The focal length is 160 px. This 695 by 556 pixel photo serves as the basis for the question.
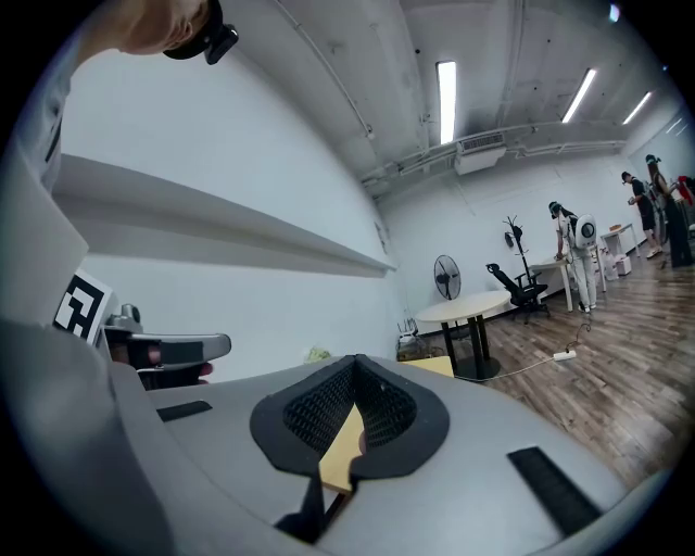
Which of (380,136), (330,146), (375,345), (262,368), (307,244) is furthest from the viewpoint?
(380,136)

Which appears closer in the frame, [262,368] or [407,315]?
[262,368]

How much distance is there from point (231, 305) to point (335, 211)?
0.952m

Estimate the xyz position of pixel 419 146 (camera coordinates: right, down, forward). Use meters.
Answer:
(1.130, -2.183, 2.205)

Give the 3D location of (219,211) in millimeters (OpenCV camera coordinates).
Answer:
(-430, -212, 428)

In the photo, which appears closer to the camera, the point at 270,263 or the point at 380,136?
the point at 270,263

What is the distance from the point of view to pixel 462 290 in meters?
2.697

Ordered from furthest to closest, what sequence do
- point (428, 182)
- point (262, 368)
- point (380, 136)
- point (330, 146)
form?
point (428, 182), point (380, 136), point (330, 146), point (262, 368)

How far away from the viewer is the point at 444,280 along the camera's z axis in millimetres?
2530

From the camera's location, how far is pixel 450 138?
5.496ft

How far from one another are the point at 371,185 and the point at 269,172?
265.1 cm

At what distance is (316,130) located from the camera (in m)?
1.390

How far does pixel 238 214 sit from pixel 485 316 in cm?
380.9

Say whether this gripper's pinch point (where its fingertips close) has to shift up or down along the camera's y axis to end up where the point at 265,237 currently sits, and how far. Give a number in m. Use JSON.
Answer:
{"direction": "up", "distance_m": 0.233}

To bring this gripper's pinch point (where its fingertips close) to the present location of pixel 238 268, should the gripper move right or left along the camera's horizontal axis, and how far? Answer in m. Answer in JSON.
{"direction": "left", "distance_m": 0.417}

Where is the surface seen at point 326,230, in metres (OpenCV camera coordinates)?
(-0.152, -0.269, 0.941)

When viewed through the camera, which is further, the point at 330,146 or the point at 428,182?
the point at 428,182

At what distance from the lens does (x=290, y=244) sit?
84.6 centimetres

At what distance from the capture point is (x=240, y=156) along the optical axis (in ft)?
1.543

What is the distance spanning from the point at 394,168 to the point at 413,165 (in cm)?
34.9

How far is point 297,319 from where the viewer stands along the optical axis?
2.459ft

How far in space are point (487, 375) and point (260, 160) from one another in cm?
230.5

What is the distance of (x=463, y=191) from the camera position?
2.700 m

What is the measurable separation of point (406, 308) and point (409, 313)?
0.117 meters

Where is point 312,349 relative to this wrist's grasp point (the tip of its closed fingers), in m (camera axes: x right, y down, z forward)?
(-0.182, 0.293, 0.622)

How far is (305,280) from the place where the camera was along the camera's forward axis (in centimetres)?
88.9

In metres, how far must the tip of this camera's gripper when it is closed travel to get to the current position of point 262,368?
0.586
